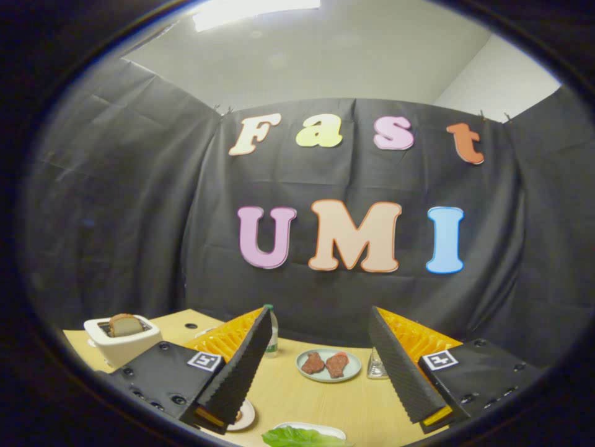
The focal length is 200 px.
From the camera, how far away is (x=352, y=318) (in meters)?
0.689

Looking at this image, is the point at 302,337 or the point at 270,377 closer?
the point at 270,377

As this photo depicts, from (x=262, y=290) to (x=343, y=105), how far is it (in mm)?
1060

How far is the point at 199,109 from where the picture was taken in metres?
1.020

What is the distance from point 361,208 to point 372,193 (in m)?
0.082

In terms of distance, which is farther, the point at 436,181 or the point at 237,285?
the point at 237,285

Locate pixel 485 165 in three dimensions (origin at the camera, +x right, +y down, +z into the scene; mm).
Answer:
(795, -310, 559)

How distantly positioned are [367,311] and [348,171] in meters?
0.632

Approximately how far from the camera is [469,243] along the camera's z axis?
56.2 cm

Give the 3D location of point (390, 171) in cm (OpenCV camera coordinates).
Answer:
(35.2, -23.9, 70.8)

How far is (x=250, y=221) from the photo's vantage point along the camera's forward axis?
0.881 meters

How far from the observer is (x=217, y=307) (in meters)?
0.900

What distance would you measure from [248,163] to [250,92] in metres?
1.366

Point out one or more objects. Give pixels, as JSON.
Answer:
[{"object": "plate", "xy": [243, 417]}, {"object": "white toaster", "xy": [123, 343]}, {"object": "small glass", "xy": [376, 366]}]

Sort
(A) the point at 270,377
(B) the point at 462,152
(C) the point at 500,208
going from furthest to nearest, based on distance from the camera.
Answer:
(B) the point at 462,152
(C) the point at 500,208
(A) the point at 270,377

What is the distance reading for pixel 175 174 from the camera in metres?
0.942

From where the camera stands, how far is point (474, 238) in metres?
0.556

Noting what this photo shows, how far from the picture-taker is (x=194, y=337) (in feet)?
1.836
